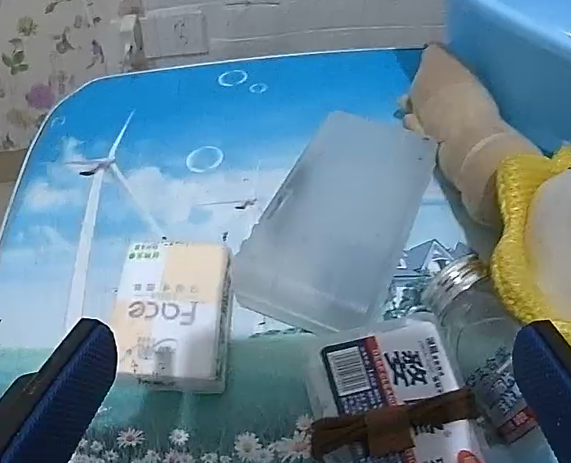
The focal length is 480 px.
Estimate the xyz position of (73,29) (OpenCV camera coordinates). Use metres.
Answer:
(-0.385, -0.351, 0.744)

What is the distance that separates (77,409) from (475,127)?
8.08 inches

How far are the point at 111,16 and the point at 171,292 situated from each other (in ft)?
2.374

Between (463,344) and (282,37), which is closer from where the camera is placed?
(463,344)

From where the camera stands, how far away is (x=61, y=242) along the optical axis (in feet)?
0.772

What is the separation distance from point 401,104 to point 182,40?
0.638 meters

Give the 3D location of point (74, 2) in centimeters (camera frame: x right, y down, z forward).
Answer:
(-37.1, -38.4, 70.3)

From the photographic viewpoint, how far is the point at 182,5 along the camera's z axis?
733 mm

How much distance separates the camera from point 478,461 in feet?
0.447

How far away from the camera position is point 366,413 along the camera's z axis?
144mm

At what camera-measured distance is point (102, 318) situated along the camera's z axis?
0.684ft

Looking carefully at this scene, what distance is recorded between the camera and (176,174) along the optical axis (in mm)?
262

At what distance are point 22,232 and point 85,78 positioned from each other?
70.4cm

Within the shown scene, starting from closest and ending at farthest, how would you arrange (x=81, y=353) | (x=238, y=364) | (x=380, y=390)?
(x=81, y=353) < (x=380, y=390) < (x=238, y=364)

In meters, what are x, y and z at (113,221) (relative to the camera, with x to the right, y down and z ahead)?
(-0.091, -0.004, 0.243)

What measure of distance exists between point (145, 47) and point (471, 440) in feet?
2.713

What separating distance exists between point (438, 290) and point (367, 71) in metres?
0.190

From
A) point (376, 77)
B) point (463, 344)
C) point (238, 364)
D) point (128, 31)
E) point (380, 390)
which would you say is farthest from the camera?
point (128, 31)

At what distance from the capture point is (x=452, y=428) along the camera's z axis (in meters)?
0.143

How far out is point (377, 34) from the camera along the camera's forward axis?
2.649 ft

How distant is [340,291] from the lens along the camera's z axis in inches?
7.01

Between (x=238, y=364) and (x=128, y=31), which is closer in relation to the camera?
(x=238, y=364)

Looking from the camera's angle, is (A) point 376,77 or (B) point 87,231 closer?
(B) point 87,231
